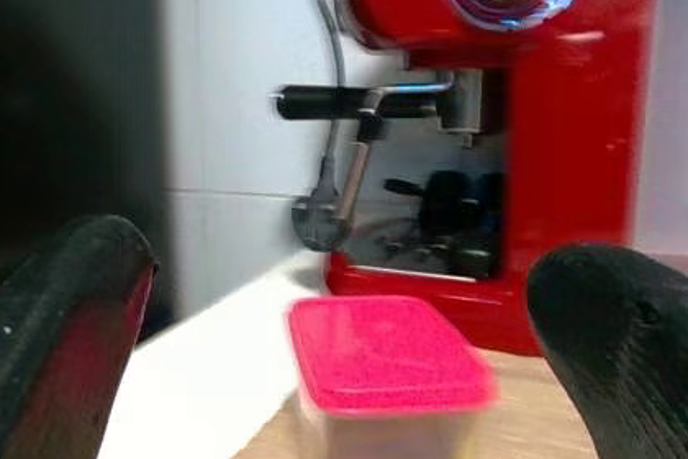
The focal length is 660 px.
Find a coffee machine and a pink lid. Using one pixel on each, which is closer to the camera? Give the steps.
Coffee machine: pixel (583, 17), depth ≈ 36.4 cm
Pink lid: pixel (377, 353), depth ≈ 23.7 cm
Depths: 23.7 < 36.4
Closer to the camera: pink lid
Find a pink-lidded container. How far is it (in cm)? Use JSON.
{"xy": [395, 389], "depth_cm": 21.4}
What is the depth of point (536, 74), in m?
0.381
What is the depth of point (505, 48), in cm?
38.8
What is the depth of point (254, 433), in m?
0.307
